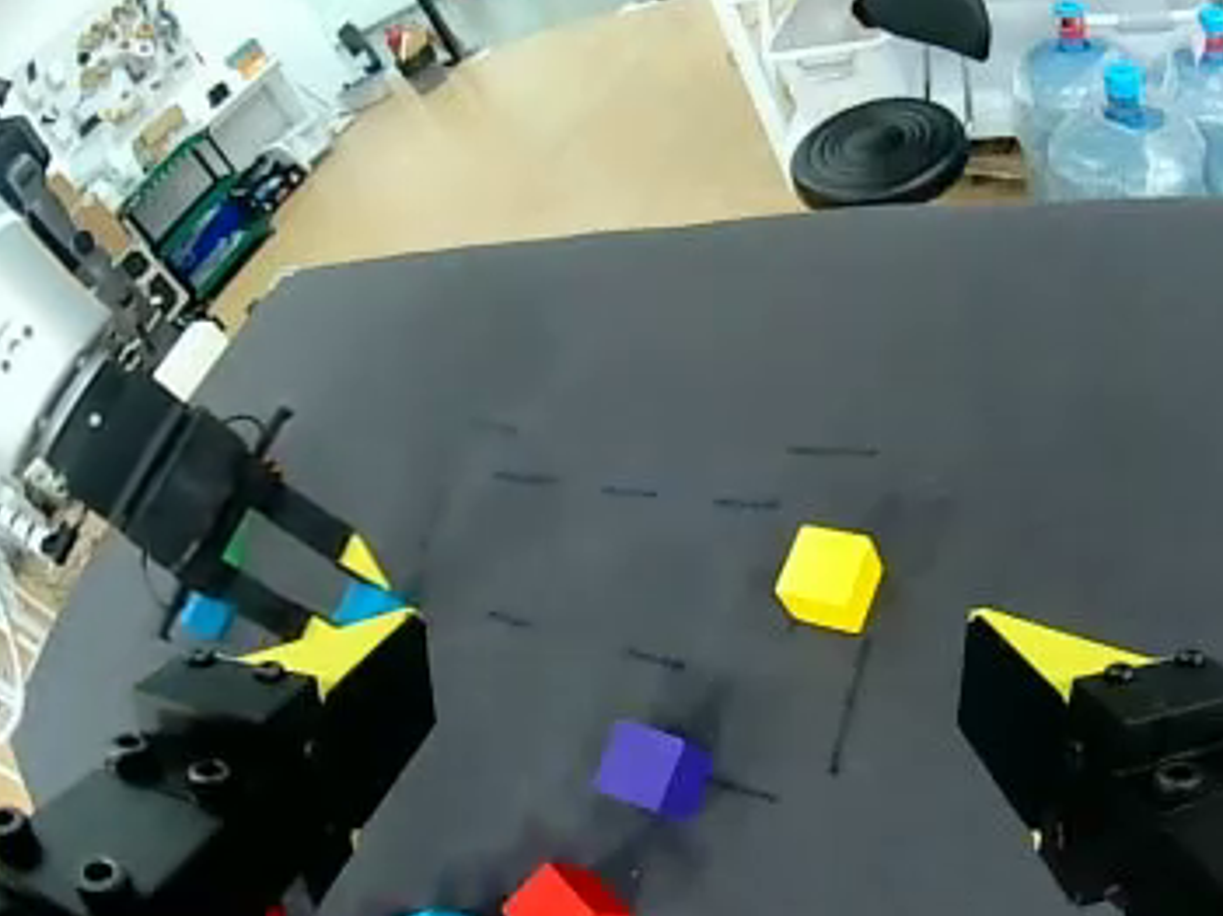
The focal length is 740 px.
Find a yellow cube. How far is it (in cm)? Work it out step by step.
Position in the image: (833, 571)
Opposite edges: (813, 624), (846, 532)
Span in pixels = sqrt((846 - 813)^2 + (624 - 532)^2) = 98 px
True span ≈ 3.9 cm
Depth = focal length * true span / span in pixels = 740 * 3.9 / 98 = 29.4 cm
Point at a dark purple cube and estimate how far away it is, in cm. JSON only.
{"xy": [648, 770], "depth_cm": 24.0}
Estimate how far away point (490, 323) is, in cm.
54.8
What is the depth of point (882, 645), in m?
0.272
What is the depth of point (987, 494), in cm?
29.8
